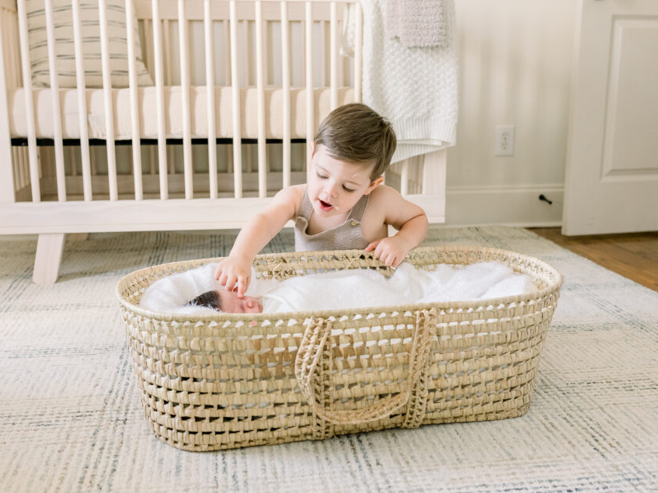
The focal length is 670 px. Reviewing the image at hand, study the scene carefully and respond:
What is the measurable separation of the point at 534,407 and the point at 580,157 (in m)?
1.48

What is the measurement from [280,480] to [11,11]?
168cm

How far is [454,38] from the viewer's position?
5.87 feet

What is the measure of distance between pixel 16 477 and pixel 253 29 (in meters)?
1.87

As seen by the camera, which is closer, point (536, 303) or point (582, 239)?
point (536, 303)

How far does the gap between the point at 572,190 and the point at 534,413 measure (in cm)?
147

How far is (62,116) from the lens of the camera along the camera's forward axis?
1.74 metres

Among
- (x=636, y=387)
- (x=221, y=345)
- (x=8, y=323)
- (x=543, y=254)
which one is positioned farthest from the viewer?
(x=543, y=254)

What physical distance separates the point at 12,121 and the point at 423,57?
3.58 ft

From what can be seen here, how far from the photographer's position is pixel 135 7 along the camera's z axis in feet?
7.28

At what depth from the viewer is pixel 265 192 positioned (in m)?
1.85

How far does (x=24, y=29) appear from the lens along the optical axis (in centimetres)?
164

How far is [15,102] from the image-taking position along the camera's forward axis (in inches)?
67.7

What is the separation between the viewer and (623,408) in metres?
1.05

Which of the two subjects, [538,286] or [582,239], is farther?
[582,239]

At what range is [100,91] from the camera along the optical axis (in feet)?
5.74

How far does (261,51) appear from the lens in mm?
1765

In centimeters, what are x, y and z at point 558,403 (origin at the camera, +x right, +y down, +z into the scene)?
(37, 25, 107)

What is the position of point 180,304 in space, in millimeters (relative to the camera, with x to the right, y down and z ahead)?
(-240, 94, 1078)

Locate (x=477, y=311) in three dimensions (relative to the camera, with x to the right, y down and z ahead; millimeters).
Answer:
(204, 90, 918)

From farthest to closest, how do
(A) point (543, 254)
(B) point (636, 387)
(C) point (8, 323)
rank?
(A) point (543, 254), (C) point (8, 323), (B) point (636, 387)

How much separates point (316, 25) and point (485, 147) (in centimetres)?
76
